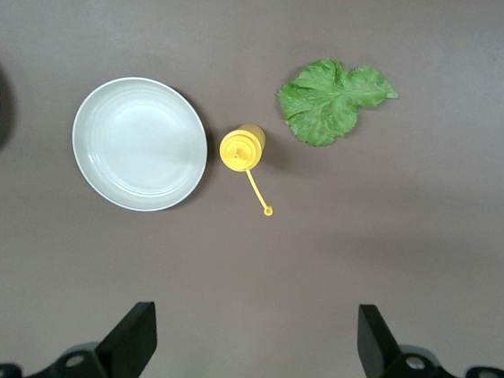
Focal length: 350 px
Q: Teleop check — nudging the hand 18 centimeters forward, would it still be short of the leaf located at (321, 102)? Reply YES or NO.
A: YES
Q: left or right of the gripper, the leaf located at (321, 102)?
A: right
